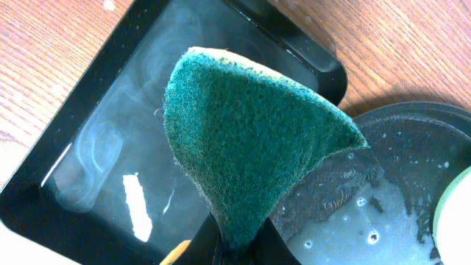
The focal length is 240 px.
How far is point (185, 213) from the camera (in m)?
0.247
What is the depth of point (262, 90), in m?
0.068
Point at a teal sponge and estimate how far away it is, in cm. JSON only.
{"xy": [254, 129], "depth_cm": 6.8}
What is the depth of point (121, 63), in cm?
21.7
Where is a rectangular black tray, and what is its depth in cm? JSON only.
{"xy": [66, 195], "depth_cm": 22.6}
